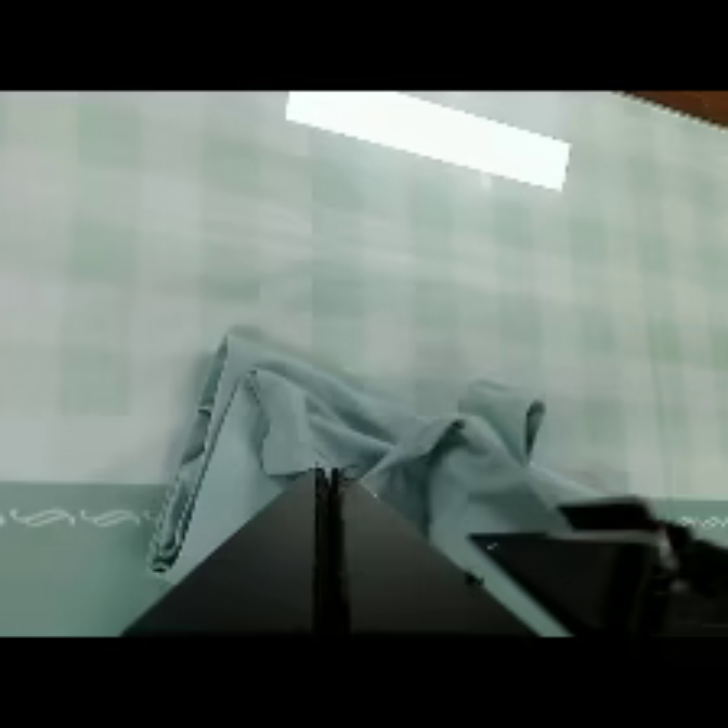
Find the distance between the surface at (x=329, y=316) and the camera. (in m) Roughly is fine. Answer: About 0.51 metres.
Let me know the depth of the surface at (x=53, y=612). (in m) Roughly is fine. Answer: Estimated at 0.39 metres.
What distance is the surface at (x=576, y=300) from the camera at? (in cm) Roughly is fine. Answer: 61 centimetres, roughly.
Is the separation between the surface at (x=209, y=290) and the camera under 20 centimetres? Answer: Nope.
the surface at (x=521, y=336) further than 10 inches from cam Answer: Yep.
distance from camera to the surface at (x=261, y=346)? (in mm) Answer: Close to 478 millimetres.
